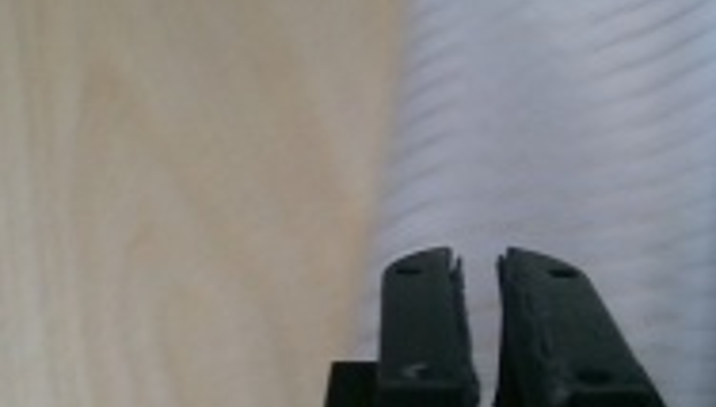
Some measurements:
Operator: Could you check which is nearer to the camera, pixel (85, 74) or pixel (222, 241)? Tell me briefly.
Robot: Should be pixel (222, 241).
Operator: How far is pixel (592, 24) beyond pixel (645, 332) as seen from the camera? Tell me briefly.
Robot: 3.7 cm.
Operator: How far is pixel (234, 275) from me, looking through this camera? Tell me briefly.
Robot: That's 13.9 cm.
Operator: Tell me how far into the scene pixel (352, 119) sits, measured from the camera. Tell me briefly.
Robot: The camera is 15.2 cm from pixel (352, 119).
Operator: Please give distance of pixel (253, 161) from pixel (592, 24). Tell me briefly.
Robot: About 6.8 cm apart.
